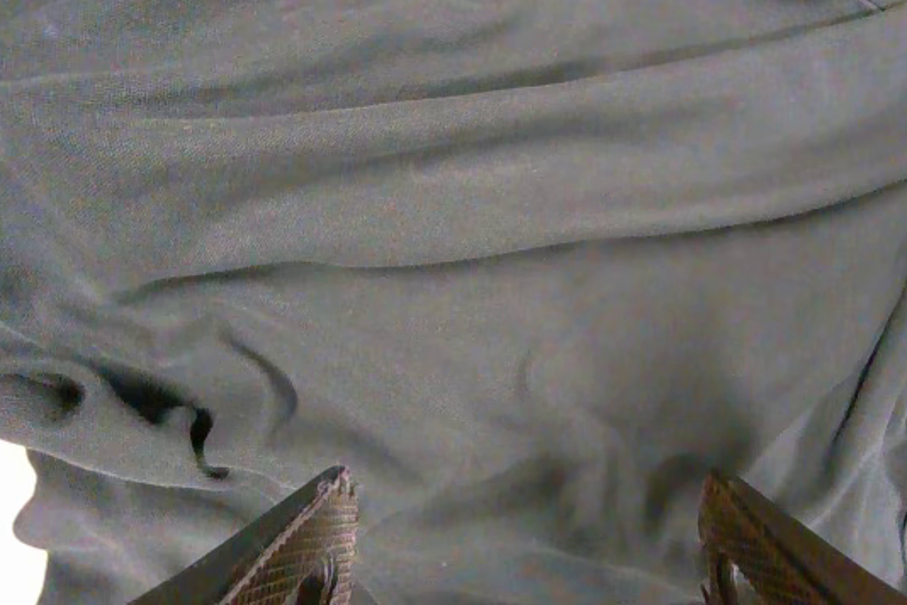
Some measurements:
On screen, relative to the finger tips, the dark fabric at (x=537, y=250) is higher.
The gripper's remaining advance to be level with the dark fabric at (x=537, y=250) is 16.3cm.
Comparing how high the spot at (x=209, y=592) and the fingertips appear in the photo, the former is lower.
